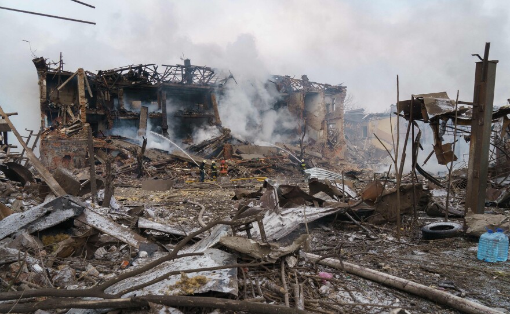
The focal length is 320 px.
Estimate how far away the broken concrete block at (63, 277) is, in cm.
321.9
